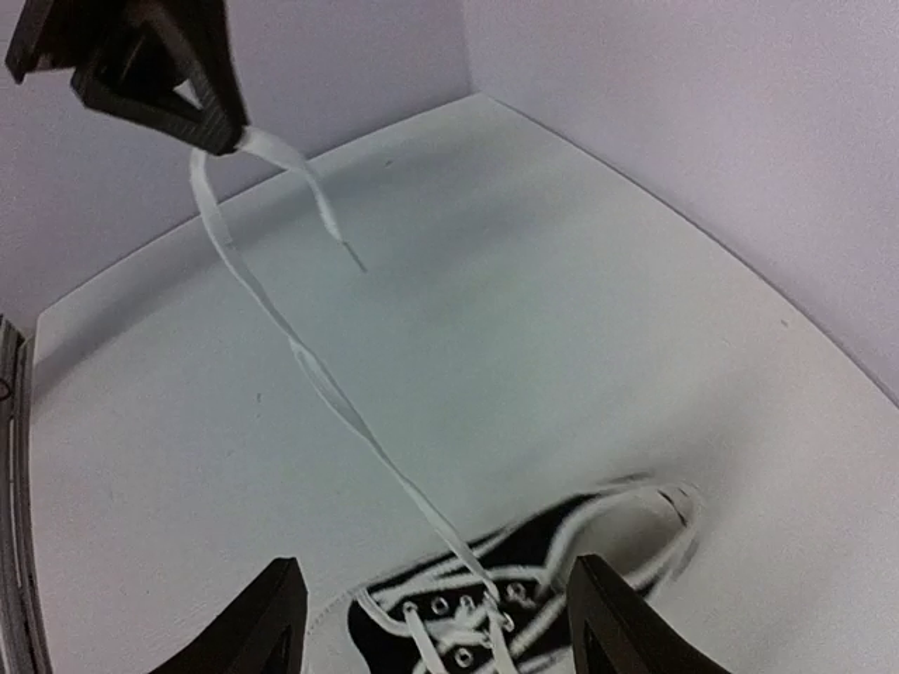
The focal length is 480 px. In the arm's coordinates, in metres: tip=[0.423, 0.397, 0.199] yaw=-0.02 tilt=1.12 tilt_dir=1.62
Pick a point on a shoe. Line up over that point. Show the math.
Shoe: pixel (431, 617)
Going straight down, the gripper lands at: (480, 625)
Gap right in the picture ≈ -0.025 m
Gap up in the picture ≈ 0.005 m
Picture right, in the arm's axes = (cos(yaw), sin(yaw)) = (cos(-0.02), sin(-0.02)) = (1.000, -0.020)
Picture up, in the arm's axes = (-sin(yaw), cos(yaw)) = (0.020, 1.000)
Move = gap right × picture right + gap up × picture up = -0.025 × (1.000, -0.020) + 0.005 × (0.020, 1.000) = (-0.025, 0.005) m
Target = tip + move = (0.423, 0.397) + (-0.025, 0.005) = (0.398, 0.402) m
Length of the move = √((-0.025)² + 0.005²) = 0.025 m
Already lined up (within 0.02 m)? 0.025 ≥ 0.02, so no
